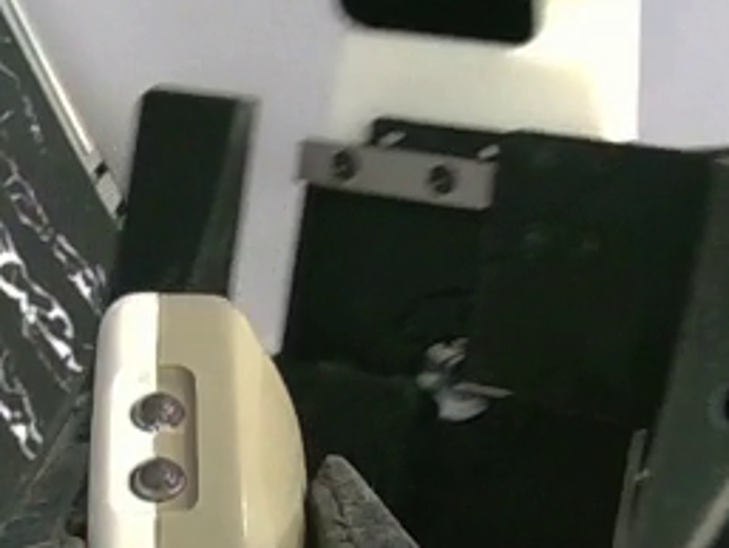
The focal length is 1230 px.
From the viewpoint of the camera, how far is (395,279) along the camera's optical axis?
0.818 feet

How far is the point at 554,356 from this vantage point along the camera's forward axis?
227 mm

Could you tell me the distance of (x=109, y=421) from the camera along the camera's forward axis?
0.373 feet

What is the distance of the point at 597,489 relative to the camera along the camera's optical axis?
0.236 meters

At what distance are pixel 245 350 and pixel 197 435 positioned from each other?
0.47 inches

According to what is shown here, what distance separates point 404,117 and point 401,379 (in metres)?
0.052

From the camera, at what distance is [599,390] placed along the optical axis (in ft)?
0.736

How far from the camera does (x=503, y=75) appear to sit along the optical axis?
0.246 meters

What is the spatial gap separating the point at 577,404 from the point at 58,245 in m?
0.493

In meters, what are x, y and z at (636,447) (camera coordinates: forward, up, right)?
(0.232, -0.032, 0.049)

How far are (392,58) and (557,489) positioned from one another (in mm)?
91

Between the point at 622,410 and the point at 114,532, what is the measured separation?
5.34 inches

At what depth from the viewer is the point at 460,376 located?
0.768 feet

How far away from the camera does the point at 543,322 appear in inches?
8.95

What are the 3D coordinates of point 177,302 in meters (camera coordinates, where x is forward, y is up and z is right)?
(0.125, -0.003, -0.019)

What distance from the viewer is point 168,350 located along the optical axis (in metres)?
0.120

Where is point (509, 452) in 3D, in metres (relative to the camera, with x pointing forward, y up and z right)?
(0.241, -0.035, 0.027)
